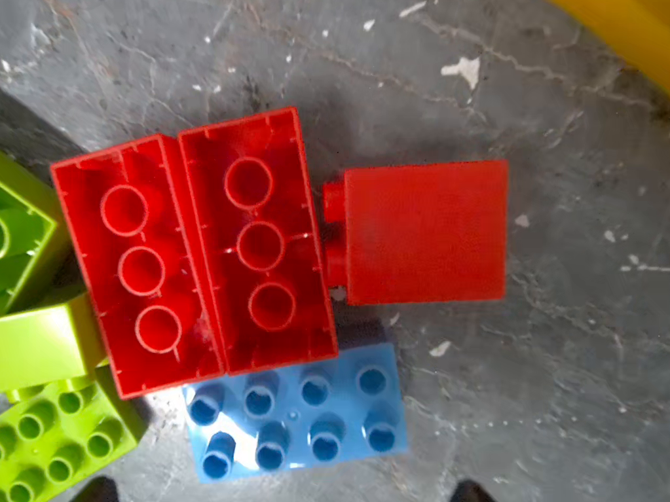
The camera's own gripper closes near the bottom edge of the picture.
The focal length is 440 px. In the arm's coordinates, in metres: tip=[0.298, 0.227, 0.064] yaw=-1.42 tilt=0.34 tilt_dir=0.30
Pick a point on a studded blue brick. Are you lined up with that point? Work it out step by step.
Studded blue brick: pixel (306, 415)
Where the gripper would land: (287, 417)
Error right in the picture ≈ 0.006 m
Error up in the picture ≈ 0.000 m
Picture right, in the arm's axes = (cos(yaw), sin(yaw)) = (cos(-1.42), sin(-1.42)) = (0.150, -0.989)
Picture up, in the arm's axes = (-sin(yaw), cos(yaw)) = (0.989, 0.150)
Move = error right · picture right + error up · picture up = 0.006 · (0.150, -0.989) + 0.000 · (0.989, 0.150) = (0.001, -0.006) m
Goal = tip + move = (0.298, 0.227) + (0.001, -0.006) = (0.299, 0.221) m
Distance to move = √(0.001² + (-0.006)²) = 0.006 m
Lined up (within 0.02 m)? 0.006 < 0.02, so yes
